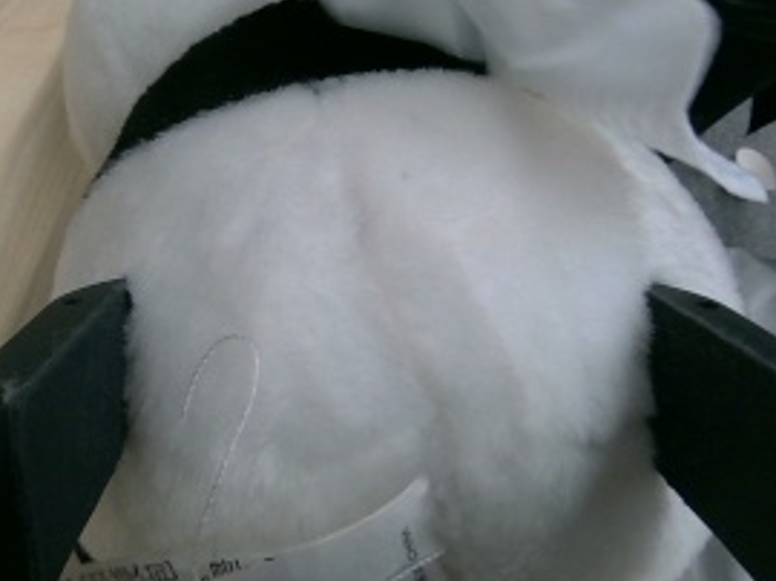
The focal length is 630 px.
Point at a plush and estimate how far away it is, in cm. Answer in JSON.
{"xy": [392, 237], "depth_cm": 8.6}
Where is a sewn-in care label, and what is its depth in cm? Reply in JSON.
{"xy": [366, 573], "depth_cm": 7.8}
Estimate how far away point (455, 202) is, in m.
0.088
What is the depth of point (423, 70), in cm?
10.3
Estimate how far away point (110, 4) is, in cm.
13.4
